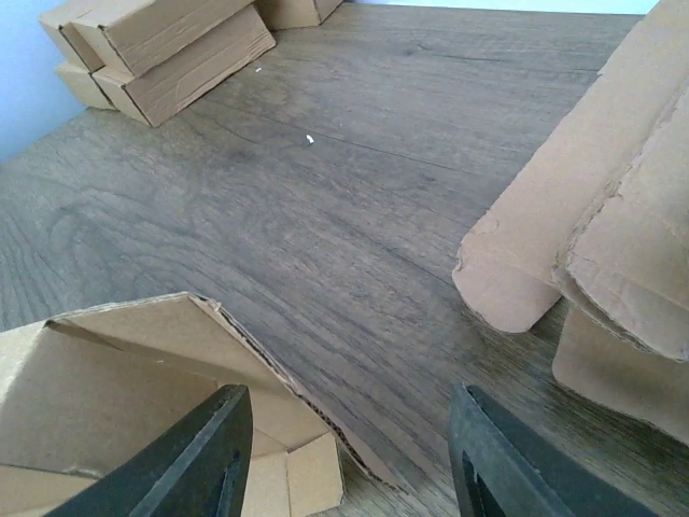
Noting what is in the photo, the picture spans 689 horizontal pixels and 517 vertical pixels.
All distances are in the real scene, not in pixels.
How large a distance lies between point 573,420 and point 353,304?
0.386 ft

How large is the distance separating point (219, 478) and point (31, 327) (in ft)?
0.166

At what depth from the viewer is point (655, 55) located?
291 millimetres

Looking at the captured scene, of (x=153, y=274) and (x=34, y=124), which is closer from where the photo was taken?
(x=153, y=274)

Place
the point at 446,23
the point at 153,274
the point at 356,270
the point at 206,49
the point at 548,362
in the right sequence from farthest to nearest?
1. the point at 206,49
2. the point at 446,23
3. the point at 153,274
4. the point at 356,270
5. the point at 548,362

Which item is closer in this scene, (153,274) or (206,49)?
(153,274)

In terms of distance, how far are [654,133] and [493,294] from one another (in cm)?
14.5

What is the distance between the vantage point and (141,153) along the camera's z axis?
430 millimetres

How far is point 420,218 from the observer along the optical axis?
26.4 cm

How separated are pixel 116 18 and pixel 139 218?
20.4 centimetres

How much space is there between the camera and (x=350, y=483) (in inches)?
7.03

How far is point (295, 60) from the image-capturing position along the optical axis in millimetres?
468

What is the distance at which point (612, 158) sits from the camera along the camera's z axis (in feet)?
0.800

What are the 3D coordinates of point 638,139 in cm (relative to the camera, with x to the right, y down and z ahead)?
(17.7, -7.1, 24.7)

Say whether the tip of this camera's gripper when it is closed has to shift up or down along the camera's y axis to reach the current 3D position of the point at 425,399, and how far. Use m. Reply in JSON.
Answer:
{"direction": "down", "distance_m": 0.030}

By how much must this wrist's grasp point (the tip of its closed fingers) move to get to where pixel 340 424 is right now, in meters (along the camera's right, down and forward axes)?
(-0.002, 0.043, 0.100)

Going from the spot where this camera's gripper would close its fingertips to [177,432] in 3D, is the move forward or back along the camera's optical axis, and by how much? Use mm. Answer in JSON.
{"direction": "back", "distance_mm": 26}

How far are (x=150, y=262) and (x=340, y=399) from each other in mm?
190

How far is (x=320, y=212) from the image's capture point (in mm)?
294

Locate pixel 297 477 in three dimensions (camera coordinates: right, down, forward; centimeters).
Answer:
(-2.0, 9.7, 18.5)

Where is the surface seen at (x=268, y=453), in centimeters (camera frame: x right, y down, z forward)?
(-3.4, 9.0, 19.3)

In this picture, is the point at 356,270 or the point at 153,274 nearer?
the point at 356,270

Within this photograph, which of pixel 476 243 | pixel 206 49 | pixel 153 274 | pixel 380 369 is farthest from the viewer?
pixel 206 49

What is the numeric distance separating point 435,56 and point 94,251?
34.6 cm

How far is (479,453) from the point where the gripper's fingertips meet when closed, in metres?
0.029

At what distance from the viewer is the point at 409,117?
337 millimetres

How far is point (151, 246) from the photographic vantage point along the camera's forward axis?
32.4 cm
